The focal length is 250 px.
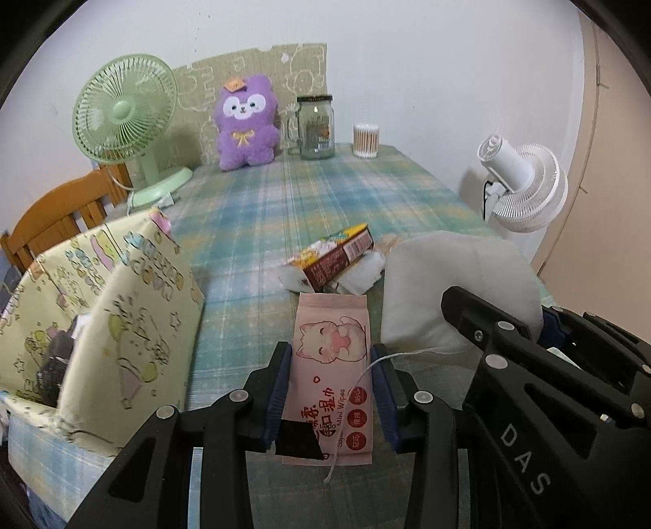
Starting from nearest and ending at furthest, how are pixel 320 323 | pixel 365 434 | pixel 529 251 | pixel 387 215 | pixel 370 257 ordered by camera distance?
pixel 365 434
pixel 320 323
pixel 370 257
pixel 387 215
pixel 529 251

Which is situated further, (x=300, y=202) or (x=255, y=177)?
(x=255, y=177)

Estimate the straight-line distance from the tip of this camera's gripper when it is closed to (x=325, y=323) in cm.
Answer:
1.4

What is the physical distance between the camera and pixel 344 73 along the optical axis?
0.435m

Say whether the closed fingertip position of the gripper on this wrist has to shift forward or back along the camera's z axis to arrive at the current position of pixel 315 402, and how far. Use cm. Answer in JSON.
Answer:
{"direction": "back", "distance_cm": 2.5}

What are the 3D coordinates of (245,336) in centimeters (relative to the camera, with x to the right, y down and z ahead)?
(-6.4, 4.0, 18.5)

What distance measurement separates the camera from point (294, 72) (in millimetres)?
418

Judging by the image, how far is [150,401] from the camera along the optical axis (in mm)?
99

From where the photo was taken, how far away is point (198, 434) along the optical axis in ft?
0.203

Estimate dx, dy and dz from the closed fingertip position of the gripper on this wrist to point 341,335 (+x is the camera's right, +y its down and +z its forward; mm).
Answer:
(7, -9, -4)

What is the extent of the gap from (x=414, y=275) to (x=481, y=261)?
0.039m

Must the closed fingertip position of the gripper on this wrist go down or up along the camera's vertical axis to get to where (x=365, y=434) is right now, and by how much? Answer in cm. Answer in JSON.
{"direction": "down", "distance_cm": 3.4}

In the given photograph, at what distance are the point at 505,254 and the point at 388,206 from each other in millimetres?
232

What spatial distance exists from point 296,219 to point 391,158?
316mm

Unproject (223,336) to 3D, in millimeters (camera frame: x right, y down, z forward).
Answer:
(-84, 41, 185)

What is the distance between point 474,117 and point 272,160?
0.605 m

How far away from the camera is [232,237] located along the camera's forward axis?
280 mm

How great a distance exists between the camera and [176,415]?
63 mm

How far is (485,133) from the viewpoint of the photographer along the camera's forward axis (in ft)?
1.853

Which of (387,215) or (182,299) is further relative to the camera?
(387,215)

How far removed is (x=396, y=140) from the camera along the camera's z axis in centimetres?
57.7

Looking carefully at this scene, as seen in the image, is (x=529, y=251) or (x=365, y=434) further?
(x=529, y=251)

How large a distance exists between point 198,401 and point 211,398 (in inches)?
0.42

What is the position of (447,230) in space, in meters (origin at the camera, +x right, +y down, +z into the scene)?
(0.149, -0.067, 0.283)

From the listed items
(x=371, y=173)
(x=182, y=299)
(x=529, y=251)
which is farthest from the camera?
(x=529, y=251)

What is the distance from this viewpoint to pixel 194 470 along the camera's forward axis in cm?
10.9

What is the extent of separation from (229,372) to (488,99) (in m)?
0.893
